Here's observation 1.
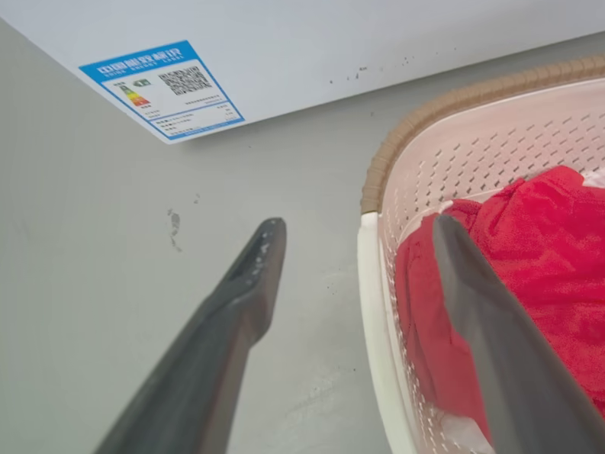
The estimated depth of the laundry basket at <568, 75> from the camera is 20 cm.
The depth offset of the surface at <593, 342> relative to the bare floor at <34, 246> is -23 cm.
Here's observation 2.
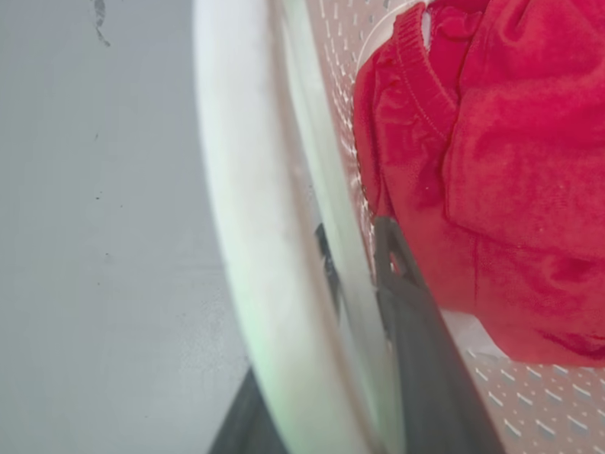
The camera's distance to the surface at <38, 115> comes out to 36 cm.
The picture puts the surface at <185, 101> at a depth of 32 cm.
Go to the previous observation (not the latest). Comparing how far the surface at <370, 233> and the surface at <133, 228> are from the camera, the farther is the surface at <133, 228>.
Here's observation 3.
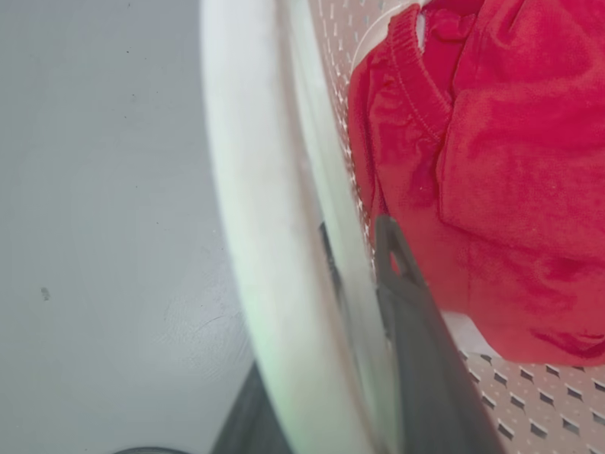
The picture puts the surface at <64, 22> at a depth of 45 cm.
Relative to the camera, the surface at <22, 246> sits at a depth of 48 cm.
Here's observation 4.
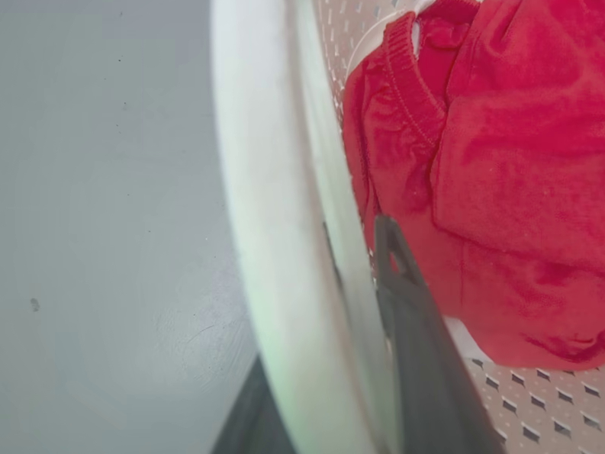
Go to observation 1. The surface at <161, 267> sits 42 cm from the camera.
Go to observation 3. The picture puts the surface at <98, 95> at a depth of 45 cm.
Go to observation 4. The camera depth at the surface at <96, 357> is 41 cm.
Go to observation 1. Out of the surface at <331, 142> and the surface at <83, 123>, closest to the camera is the surface at <331, 142>.
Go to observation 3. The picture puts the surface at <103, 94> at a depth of 45 cm.
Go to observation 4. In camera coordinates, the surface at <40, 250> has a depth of 46 cm.
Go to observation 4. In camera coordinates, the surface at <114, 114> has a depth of 45 cm.
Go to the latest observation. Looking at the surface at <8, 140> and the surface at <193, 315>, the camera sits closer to the surface at <193, 315>.
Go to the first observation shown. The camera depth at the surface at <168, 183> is 43 cm.
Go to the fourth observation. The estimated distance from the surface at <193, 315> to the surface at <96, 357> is 14 cm.
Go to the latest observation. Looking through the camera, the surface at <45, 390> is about 43 cm away.
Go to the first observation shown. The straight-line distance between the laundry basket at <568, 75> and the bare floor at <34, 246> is 53 cm.
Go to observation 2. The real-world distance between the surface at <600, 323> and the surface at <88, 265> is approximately 38 cm.
